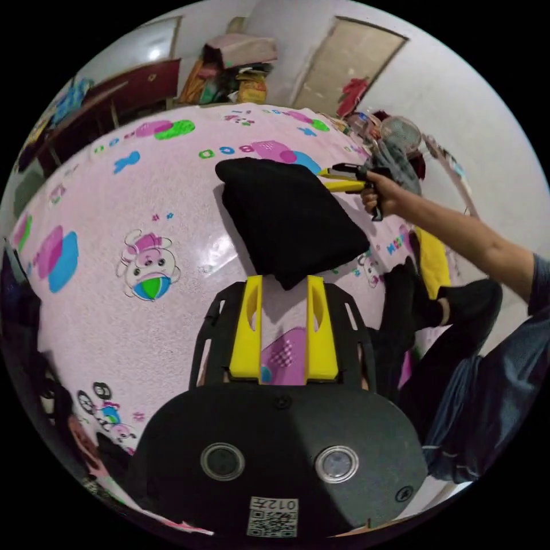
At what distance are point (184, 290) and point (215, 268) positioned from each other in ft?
0.236

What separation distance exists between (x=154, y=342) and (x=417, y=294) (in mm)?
663

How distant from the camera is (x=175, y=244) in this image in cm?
28.4

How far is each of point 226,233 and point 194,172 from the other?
217mm

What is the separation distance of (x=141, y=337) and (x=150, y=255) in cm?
15.8

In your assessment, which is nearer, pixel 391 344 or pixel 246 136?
pixel 391 344

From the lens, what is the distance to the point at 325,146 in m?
0.611

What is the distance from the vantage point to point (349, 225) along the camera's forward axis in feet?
1.173

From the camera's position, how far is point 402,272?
0.411 meters

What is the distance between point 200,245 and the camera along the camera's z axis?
302 mm

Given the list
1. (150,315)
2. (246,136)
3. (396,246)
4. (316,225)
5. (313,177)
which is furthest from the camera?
(396,246)

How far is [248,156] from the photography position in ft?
1.373

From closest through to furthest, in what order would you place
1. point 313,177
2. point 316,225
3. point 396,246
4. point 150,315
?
point 150,315 < point 316,225 < point 313,177 < point 396,246

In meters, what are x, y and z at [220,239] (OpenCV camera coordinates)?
(-0.121, -0.082, 0.321)

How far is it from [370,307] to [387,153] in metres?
0.934

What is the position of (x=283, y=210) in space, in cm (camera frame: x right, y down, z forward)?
(1.1, -13.2, 29.8)

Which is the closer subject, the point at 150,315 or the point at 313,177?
the point at 150,315

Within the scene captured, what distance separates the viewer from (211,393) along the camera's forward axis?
0.156 feet

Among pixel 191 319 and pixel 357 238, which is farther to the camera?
pixel 357 238

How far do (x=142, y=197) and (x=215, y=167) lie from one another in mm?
195

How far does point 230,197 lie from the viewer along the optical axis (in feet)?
1.007

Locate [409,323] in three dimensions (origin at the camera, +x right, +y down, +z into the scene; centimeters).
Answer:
(37.2, 12.9, 35.2)

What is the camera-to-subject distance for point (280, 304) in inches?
12.99
